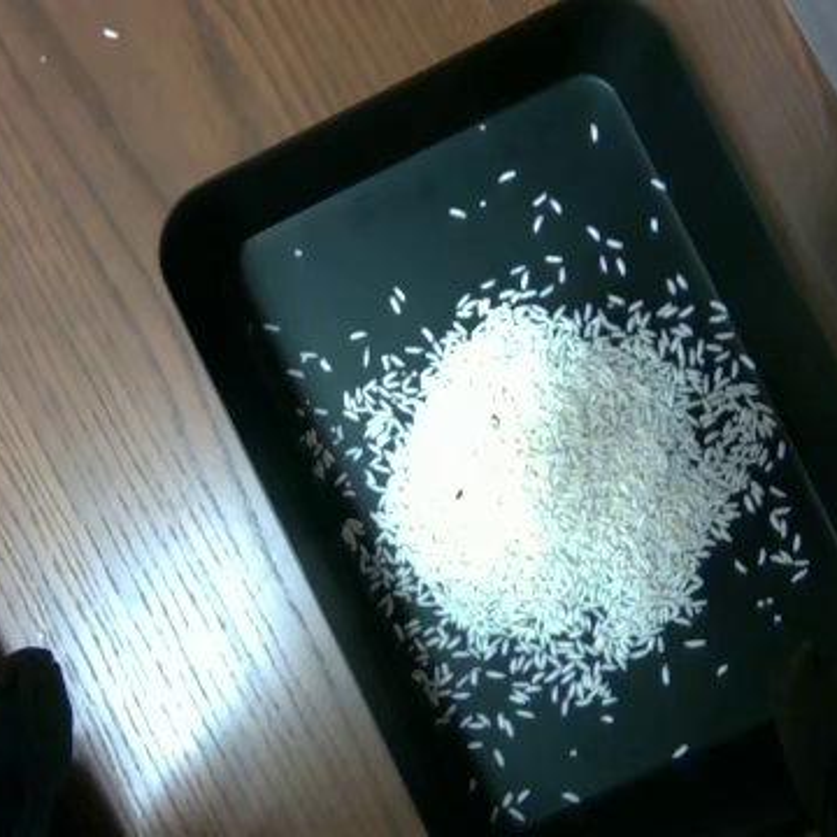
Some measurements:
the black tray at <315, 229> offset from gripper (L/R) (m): left 0.039
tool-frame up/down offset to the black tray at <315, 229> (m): up 0.011
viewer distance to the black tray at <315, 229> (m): 0.287
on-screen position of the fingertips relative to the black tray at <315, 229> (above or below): below
